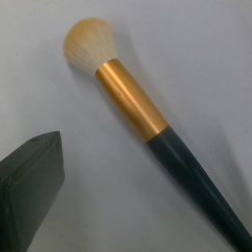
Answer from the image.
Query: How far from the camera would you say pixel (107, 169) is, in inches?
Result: around 5.4in
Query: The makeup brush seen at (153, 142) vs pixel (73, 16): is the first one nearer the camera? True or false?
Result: true
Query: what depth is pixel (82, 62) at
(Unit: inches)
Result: around 4.9in
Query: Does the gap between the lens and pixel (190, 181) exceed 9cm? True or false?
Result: true
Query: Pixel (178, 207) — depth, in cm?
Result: around 13.0cm
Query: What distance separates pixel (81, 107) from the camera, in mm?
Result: around 141mm
